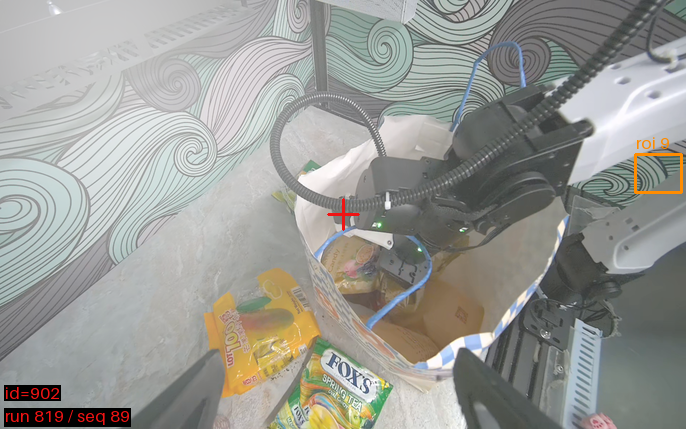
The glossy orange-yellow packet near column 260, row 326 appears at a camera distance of 37.7 centimetres.
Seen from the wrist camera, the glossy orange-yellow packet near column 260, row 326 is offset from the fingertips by 11.9 centimetres left.
